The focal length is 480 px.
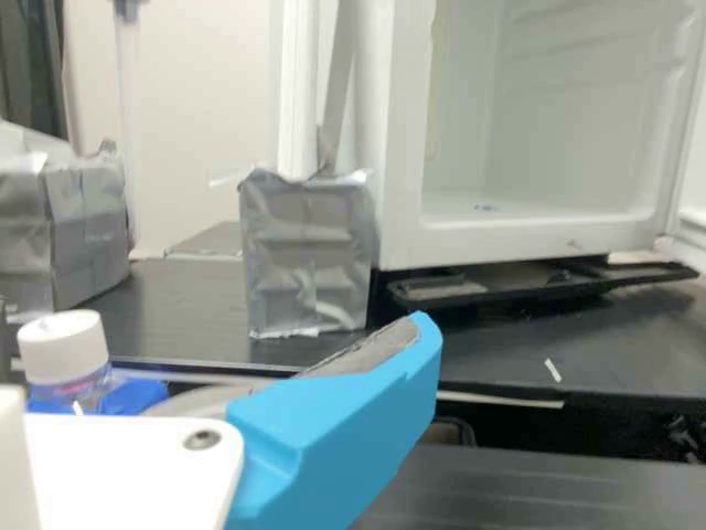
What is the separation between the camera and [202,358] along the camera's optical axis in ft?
1.048

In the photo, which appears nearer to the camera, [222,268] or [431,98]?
[222,268]

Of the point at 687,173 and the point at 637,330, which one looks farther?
the point at 687,173

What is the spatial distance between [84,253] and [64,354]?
0.190 metres

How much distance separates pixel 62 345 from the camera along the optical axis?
252 millimetres

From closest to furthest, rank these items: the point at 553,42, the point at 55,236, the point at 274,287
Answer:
the point at 274,287, the point at 55,236, the point at 553,42

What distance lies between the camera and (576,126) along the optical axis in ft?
1.863

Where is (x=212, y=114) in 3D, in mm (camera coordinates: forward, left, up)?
(1041, 312, 324)

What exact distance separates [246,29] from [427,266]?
82.5 centimetres

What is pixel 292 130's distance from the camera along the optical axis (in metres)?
0.326

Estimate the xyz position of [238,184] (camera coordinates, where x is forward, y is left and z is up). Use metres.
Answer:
(0.338, 0.083, 0.056)

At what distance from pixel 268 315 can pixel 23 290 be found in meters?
0.198

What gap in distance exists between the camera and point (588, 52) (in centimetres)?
54.7

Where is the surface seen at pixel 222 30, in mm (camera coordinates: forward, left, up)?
(1001, 278, 484)

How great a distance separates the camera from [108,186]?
442mm

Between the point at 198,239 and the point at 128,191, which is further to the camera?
the point at 198,239

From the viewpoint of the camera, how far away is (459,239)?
399 millimetres

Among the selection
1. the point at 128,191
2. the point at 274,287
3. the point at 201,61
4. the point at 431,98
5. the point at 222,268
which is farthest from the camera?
the point at 201,61

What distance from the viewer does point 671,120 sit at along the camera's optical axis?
1.516 ft

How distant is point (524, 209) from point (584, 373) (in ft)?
0.779

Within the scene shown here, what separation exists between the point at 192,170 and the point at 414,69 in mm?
836

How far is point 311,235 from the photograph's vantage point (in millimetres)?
343

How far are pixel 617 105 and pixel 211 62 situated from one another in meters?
0.809
